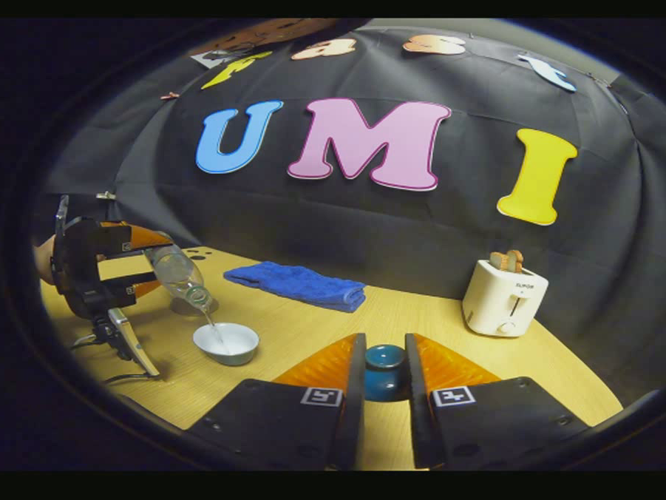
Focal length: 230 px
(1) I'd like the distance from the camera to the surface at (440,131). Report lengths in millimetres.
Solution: 422 mm.
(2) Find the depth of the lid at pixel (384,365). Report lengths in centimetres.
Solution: 10.6 cm.
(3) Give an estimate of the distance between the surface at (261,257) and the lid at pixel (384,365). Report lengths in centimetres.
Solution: 66.6 cm.
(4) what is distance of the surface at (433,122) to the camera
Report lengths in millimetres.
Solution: 418 mm.
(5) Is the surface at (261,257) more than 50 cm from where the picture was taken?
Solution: Yep.
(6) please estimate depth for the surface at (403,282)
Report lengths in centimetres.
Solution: 57.4 cm.
